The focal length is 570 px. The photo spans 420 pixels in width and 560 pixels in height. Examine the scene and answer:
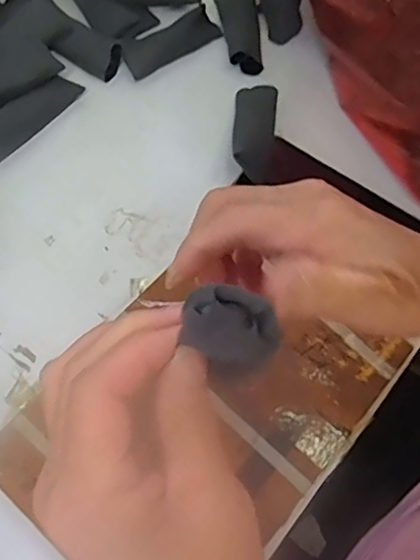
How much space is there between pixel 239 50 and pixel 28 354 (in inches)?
12.77

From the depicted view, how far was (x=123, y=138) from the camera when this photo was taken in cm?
49.7

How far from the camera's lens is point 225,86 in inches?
20.41

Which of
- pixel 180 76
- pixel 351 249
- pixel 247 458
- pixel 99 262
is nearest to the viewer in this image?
pixel 351 249

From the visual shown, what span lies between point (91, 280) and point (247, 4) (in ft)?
1.064

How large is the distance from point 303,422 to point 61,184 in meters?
0.272

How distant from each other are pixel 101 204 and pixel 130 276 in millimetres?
72

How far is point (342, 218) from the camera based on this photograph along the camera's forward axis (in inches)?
8.61

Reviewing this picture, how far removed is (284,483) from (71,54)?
41.4 centimetres

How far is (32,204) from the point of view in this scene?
0.459 meters

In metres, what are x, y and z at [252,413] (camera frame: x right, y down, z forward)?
(0.029, 0.093, 0.404)

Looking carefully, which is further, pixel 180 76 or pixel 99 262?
pixel 180 76

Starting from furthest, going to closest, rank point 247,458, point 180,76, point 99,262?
point 180,76
point 99,262
point 247,458

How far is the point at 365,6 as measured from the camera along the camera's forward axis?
425mm

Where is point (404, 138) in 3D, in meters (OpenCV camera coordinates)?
(0.164, -0.121, 0.489)

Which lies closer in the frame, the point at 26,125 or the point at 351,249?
the point at 351,249

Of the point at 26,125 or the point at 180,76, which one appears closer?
the point at 26,125

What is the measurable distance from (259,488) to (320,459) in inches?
1.83

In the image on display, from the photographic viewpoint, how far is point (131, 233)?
0.459m

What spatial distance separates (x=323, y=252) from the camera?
0.708 feet

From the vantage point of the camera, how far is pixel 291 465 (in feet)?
1.303

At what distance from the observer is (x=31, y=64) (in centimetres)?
47.2

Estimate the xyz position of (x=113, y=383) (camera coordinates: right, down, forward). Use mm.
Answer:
(-30, 31, 172)
